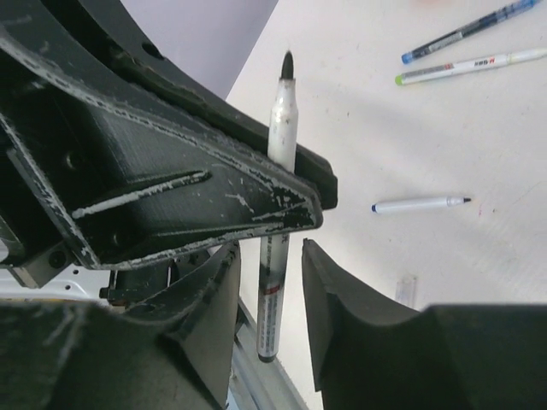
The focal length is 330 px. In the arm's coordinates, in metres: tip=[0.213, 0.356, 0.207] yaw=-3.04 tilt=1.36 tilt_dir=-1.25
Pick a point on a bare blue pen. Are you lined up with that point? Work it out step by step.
Bare blue pen: at (430, 49)
Going straight down, the gripper lands at: (271, 246)
Offset right in the picture ≈ 0.038 m
Offset up in the picture ≈ 0.229 m
Picture right, in the arm's axes = (cos(yaw), sin(yaw)) = (cos(-3.04), sin(-3.04)) = (-0.995, -0.101)
Picture up, in the arm's axes = (-sin(yaw), cos(yaw)) = (0.101, -0.995)
Move = offset right × picture right + offset up × picture up = 0.038 × (-0.995, -0.101) + 0.229 × (0.101, -0.995) = (-0.015, -0.232) m
Target = tip + move = (0.213, 0.356) + (-0.015, -0.232) = (0.198, 0.124) m
Length of the move = √((-0.015)² + (-0.232)²) = 0.232 m
Lined up (within 0.02 m)? 0.232 ≥ 0.02, so no
